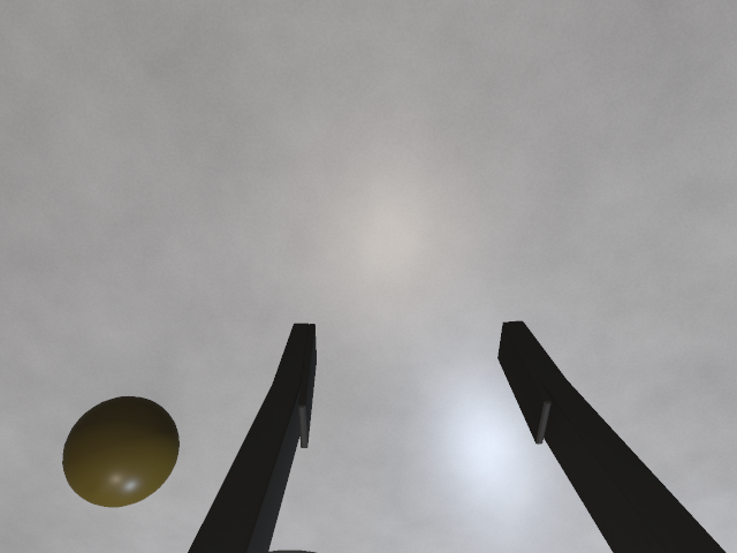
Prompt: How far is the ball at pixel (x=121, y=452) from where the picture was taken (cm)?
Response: Looks like 18.6 cm.

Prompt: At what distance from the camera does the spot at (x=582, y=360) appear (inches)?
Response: About 8.2 in from the camera.

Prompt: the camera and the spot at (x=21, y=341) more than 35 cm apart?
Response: No.

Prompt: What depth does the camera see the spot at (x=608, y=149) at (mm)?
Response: About 173 mm from the camera.

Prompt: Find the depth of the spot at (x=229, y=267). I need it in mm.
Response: Close to 194 mm.

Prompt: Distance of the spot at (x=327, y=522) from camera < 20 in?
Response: Yes.

